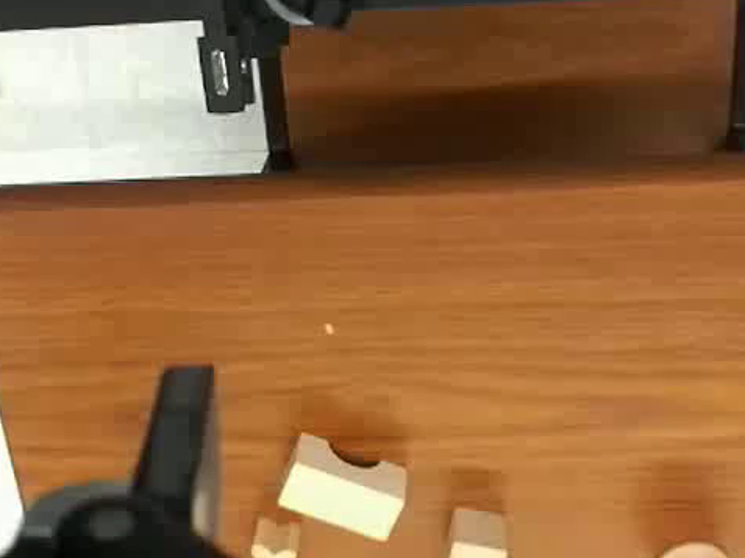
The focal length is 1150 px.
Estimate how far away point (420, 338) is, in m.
0.587
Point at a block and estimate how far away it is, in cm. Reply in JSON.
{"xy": [349, 494], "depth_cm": 59.5}
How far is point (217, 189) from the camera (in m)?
0.569
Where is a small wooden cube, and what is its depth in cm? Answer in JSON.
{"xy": [266, 544], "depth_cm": 64.8}
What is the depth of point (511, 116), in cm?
75.3
